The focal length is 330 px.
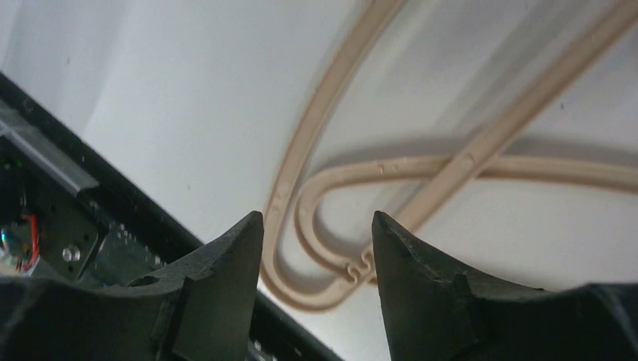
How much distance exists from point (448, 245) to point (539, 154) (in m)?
0.079

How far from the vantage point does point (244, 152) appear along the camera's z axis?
242mm

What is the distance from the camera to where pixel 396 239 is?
107 millimetres

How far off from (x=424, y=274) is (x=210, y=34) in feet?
0.731

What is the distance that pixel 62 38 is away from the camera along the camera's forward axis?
0.262 meters

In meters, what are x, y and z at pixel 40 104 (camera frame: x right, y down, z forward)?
(-0.251, -0.068, 0.286)

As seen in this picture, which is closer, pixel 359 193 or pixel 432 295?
pixel 432 295

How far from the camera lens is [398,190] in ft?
0.719

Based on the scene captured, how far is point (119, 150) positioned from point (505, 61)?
29.3cm

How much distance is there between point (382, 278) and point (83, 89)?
28.6cm

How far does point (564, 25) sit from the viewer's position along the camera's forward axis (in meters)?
0.178

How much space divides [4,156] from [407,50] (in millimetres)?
350

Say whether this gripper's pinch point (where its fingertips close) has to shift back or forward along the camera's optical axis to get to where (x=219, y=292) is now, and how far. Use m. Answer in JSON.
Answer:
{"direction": "back", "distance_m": 0.066}

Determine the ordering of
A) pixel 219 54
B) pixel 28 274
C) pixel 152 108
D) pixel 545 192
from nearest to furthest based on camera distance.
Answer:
pixel 545 192 < pixel 219 54 < pixel 152 108 < pixel 28 274

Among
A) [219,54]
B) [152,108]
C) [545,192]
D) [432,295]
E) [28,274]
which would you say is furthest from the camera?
[28,274]

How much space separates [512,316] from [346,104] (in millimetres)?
184

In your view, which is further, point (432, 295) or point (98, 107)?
point (98, 107)

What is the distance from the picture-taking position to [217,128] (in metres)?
0.244

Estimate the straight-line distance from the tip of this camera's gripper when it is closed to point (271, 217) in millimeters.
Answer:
105

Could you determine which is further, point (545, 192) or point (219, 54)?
point (219, 54)

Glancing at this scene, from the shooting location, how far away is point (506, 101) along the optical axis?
0.192 meters

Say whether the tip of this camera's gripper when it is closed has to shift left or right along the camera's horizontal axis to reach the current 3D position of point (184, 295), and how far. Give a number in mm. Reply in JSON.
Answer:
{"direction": "left", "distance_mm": 25}

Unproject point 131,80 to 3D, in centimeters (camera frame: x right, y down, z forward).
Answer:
(-15.0, -7.9, 25.4)

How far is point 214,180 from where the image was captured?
254 millimetres

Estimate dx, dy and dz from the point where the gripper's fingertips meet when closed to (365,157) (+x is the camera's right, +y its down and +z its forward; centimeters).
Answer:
(3.1, -3.2, 7.1)

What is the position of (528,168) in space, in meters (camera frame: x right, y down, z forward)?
(0.126, -0.007, 0.196)

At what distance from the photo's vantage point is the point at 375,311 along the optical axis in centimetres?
24.3
